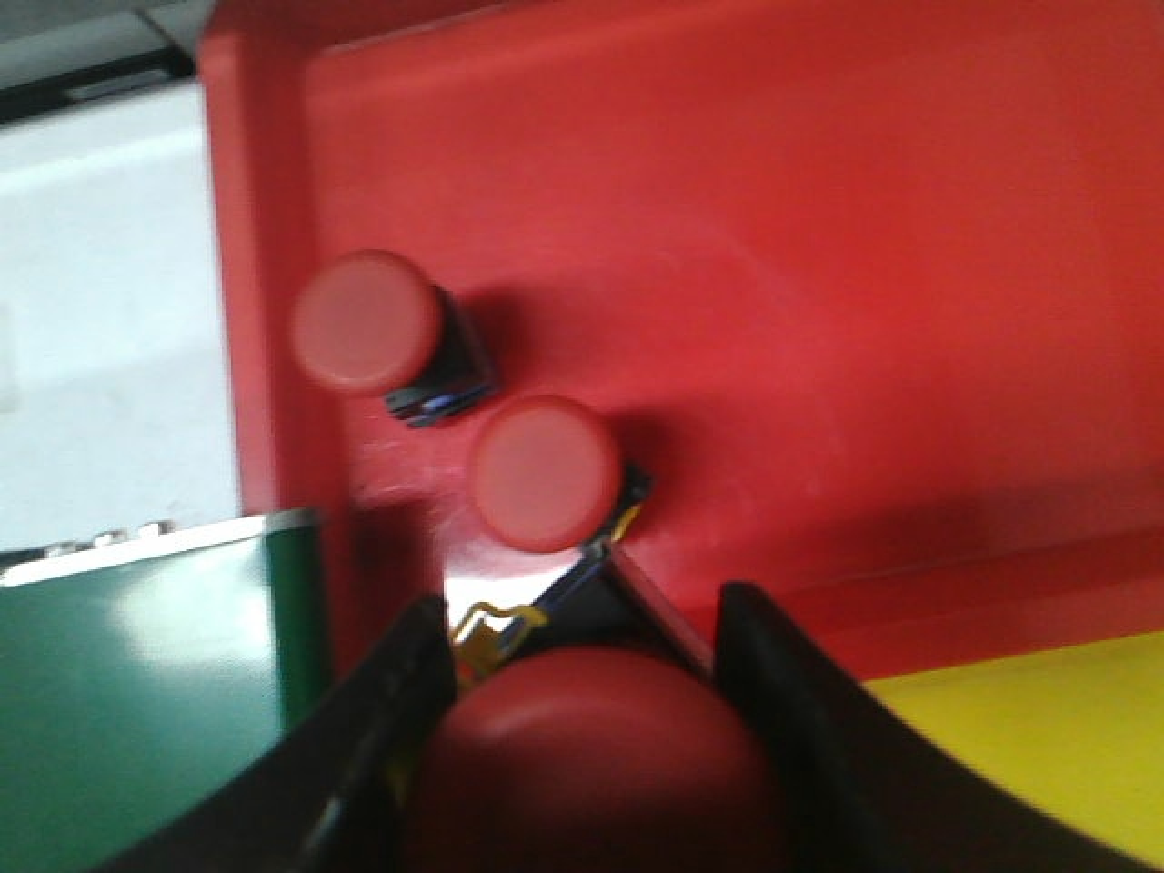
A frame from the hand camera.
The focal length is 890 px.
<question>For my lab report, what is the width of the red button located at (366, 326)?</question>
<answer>3.9 cm</answer>
